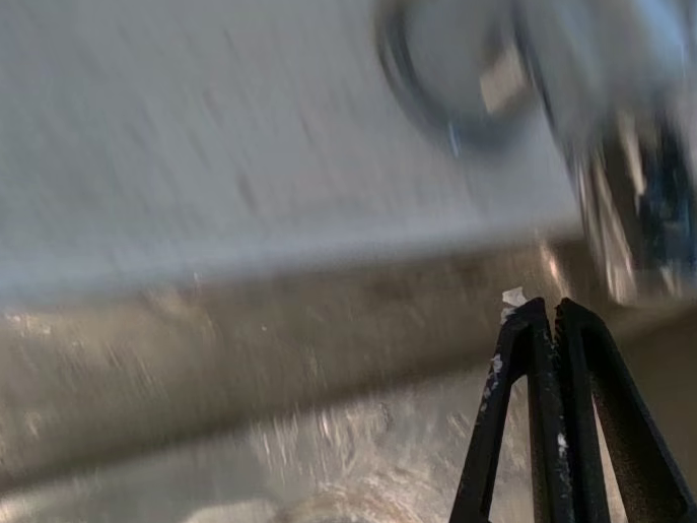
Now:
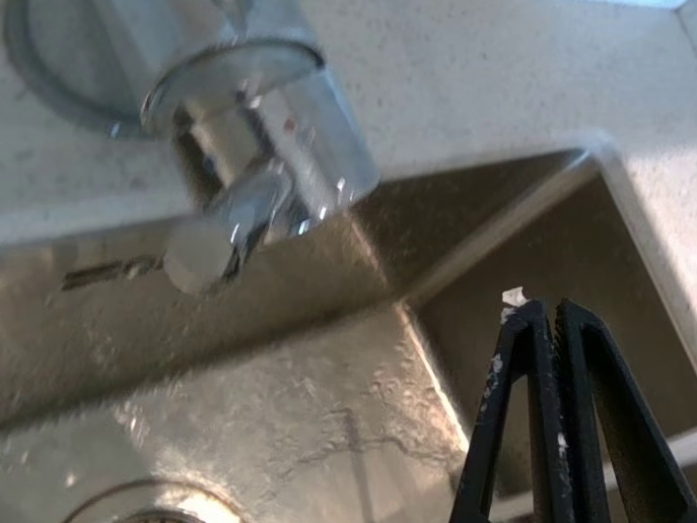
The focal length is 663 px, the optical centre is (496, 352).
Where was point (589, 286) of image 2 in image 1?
out of view
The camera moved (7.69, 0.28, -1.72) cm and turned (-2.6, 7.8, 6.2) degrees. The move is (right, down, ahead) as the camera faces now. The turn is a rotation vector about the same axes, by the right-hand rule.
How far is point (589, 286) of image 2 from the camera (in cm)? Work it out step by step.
In image 1: out of view, so can't triangulate
Depth ≈ 45.8 cm
